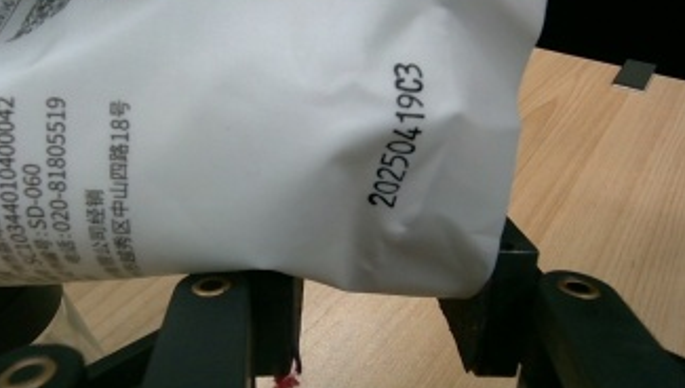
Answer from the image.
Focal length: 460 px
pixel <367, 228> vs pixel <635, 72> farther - pixel <635, 72>
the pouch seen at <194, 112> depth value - 2.4 inches
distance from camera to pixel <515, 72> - 2.7 inches
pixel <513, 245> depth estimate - 3.0 inches
